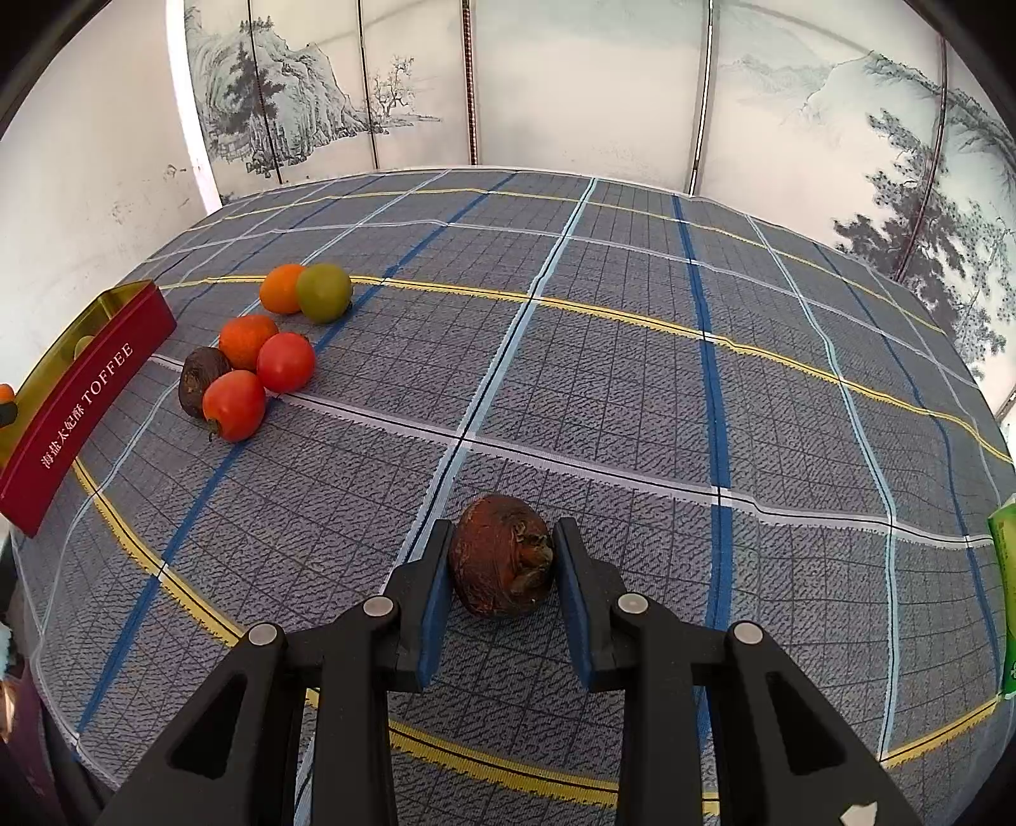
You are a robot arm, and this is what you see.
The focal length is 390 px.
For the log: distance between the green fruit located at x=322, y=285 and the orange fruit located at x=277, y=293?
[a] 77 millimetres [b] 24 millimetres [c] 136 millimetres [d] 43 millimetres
d
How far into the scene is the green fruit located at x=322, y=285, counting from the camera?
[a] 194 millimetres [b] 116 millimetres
a
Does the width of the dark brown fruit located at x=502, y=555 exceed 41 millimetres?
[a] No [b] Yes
a
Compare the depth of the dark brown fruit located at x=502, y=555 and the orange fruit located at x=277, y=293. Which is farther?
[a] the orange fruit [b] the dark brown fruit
a
